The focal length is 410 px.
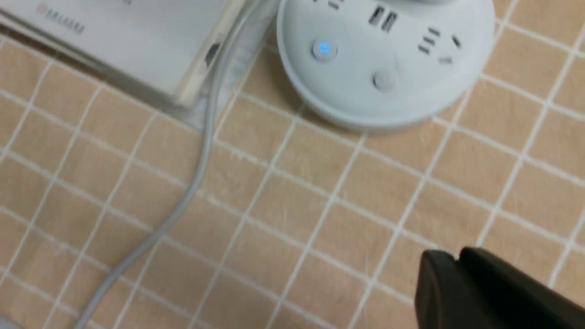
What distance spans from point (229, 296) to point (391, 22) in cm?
21.2

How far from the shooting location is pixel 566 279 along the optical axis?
25.8cm

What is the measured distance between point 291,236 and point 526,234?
0.151 m

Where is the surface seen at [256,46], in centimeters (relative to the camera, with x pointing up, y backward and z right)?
(9.1, -30.2, -3.3)

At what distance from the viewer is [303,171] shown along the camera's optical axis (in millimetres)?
290

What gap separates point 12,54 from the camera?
32.9 centimetres

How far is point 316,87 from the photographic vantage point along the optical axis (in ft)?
0.875

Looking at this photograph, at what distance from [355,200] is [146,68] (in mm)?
164

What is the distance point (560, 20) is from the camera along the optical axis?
0.272m

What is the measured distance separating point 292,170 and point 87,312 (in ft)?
0.582

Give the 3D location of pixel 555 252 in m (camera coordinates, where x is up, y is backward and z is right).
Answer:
(-0.051, -0.261, 0.159)

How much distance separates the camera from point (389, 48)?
262mm

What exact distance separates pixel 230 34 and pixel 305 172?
0.355 ft

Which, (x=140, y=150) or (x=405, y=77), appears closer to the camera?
(x=405, y=77)

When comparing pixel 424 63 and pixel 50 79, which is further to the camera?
pixel 50 79

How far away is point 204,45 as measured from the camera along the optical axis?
10.81 inches

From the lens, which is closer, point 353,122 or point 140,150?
point 353,122

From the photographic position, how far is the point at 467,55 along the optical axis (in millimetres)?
255

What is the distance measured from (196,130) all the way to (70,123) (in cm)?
9.9

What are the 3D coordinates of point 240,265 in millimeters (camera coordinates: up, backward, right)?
(-65, -288, -42)

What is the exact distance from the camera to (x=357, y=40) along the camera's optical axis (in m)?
0.265
